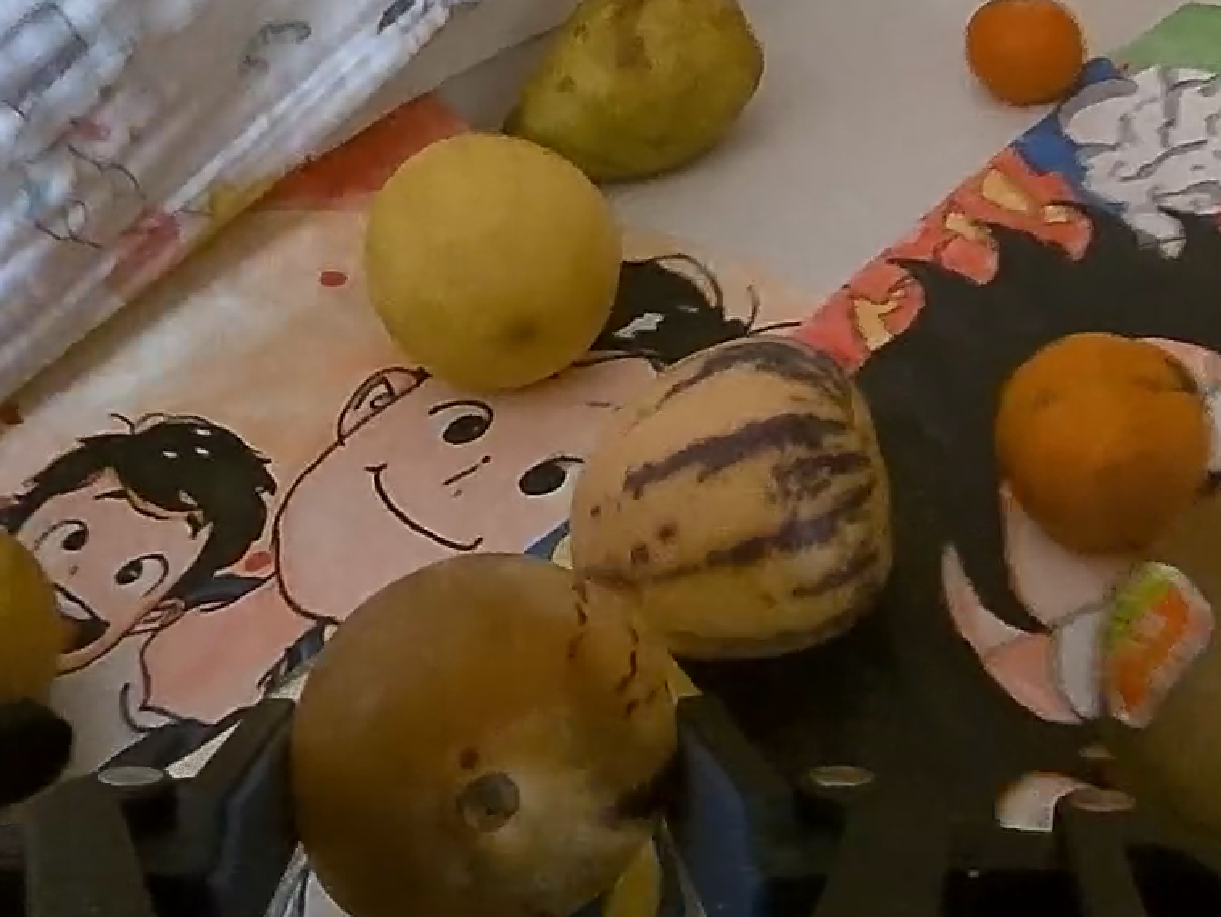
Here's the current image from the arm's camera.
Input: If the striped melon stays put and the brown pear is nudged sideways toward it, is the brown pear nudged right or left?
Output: Right
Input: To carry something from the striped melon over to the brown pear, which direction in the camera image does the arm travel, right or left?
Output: Left
